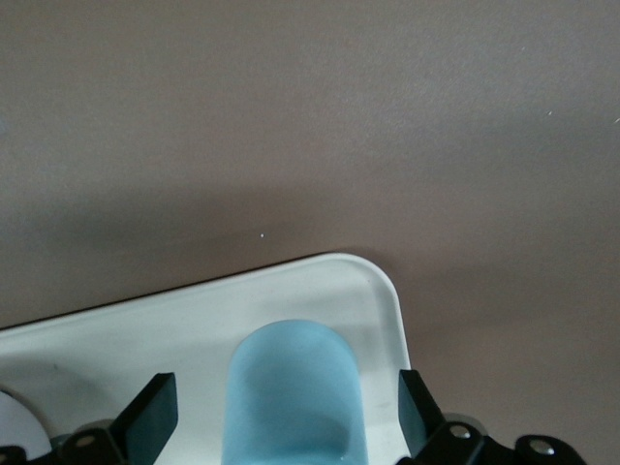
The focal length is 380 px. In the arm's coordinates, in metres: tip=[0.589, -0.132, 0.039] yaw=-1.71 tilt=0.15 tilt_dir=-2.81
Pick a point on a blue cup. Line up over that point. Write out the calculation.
Blue cup: pixel (295, 393)
Going straight down, the gripper lands at: (289, 378)
Offset right in the picture ≈ 0.003 m
Offset up in the picture ≈ -0.004 m
Picture right, in the arm's axes = (cos(yaw), sin(yaw)) = (cos(-1.71), sin(-1.71)) = (-0.139, -0.990)
Picture up, in the arm's axes = (-sin(yaw), cos(yaw)) = (0.990, -0.139)
Move = offset right * picture right + offset up * picture up = 0.003 * (-0.139, -0.990) + (-0.004) * (0.990, -0.139) = (-0.004, -0.002) m
New position = tip + move = (0.589, -0.132) + (-0.004, -0.002) = (0.585, -0.134) m
Length of the move = sqrt((-0.004)^2 + (-0.002)^2) = 0.004 m
Lined up to begin with (within 0.02 m)? 0.004 < 0.02, so yes
